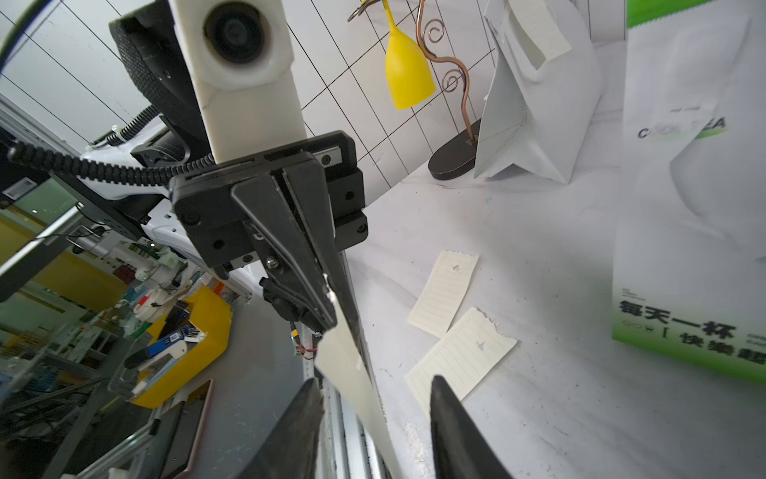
1. Quick sanity check: is the lined receipt at (440, 300) closer than 600 millimetres to the end effector tips? Answer yes or no.
Yes
